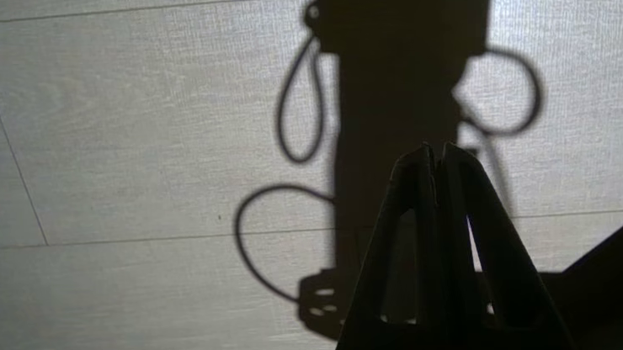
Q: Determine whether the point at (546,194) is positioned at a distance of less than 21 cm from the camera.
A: no
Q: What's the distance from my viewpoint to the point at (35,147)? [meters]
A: The estimated depth of the point at (35,147) from the camera is 0.501 m.
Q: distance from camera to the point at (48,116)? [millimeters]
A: The point at (48,116) appears at a camera distance of 487 mm.
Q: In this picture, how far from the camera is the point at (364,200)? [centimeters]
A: Measured from the camera, the point at (364,200) is 47.0 cm away.
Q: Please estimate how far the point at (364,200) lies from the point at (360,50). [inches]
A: The Euclidean distance from the point at (364,200) to the point at (360,50) measures 5.0 in.
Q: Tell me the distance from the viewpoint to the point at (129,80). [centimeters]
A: In camera coordinates, the point at (129,80) has a depth of 46.2 cm.
